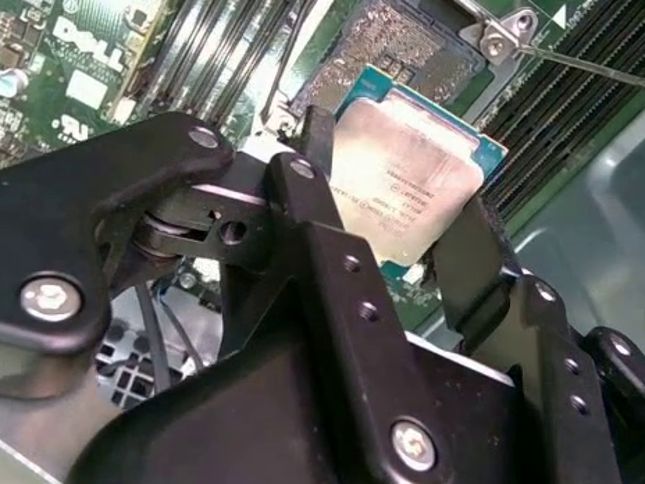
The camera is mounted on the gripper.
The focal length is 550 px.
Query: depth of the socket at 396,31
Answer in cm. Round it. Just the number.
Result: 19
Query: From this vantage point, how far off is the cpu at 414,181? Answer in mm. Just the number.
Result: 147
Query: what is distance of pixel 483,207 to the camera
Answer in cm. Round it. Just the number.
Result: 14
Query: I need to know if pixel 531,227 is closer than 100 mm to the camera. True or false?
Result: False
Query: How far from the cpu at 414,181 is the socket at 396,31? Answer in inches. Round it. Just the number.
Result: 3
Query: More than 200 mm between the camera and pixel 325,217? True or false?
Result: False
